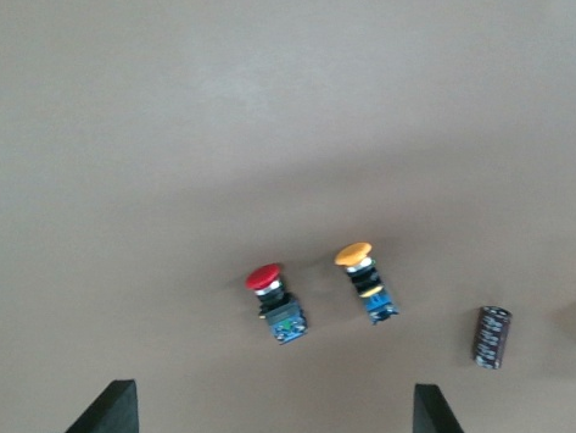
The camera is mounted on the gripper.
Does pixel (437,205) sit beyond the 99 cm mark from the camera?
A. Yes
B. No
B

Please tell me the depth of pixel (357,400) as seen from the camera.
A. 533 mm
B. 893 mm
A

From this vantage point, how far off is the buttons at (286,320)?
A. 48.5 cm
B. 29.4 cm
A

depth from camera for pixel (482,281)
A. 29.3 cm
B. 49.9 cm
B

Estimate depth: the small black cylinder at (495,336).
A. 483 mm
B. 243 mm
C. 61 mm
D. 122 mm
A

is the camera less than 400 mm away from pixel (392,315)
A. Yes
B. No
B

